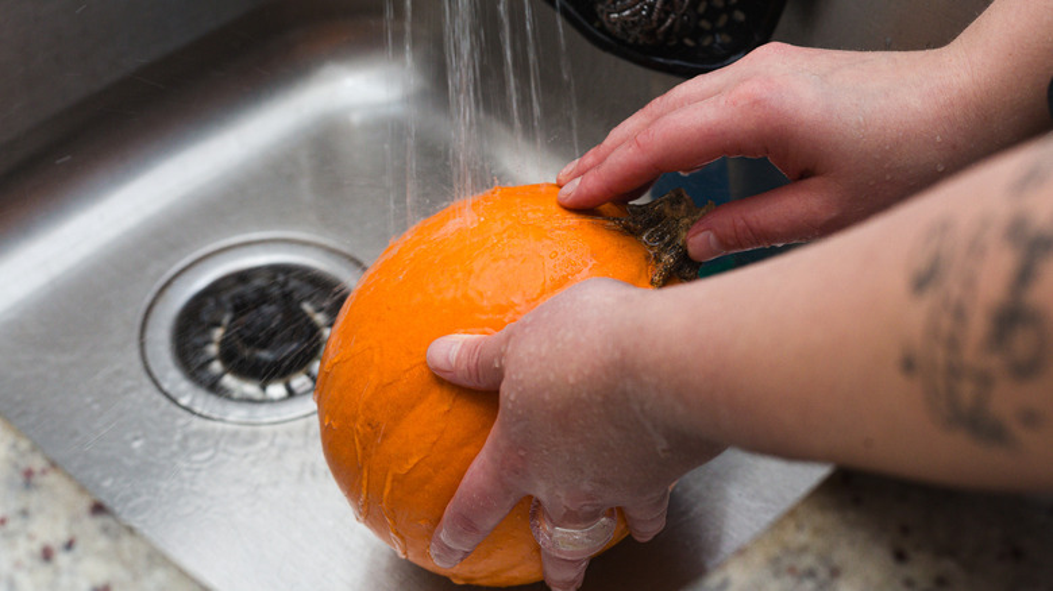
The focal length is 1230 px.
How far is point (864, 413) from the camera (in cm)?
29.8
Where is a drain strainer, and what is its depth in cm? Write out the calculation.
Position in the image: (247, 328)
Edge pixels: (161, 387), (347, 255)
Apparent span = √((347 − 161)² + (387 − 255)²) = 228 px
Actual span ≈ 11.7 cm
Depth = focal length × actual span ÷ apparent span = 1230 × 11.7 ÷ 228 = 63.1 cm
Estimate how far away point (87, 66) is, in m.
0.640
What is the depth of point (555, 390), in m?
0.361
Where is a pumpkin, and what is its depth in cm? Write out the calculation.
Position in the image: (425, 412)
Edge pixels: (374, 530), (533, 185)
Apparent span = √((533 − 374)² + (530 − 185)²) = 380 px
Actual span ≈ 13.7 cm
Depth = focal length × actual span ÷ apparent span = 1230 × 13.7 ÷ 380 = 44.3 cm
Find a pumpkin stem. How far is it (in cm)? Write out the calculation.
Position in the image: (666, 234)
Edge pixels: (660, 197), (672, 275)
Apparent span = √((672 − 660)² + (275 − 197)²) = 79 px
Actual span ≈ 3.0 cm
Depth = focal length × actual span ÷ apparent span = 1230 × 3.0 ÷ 79 = 46.7 cm
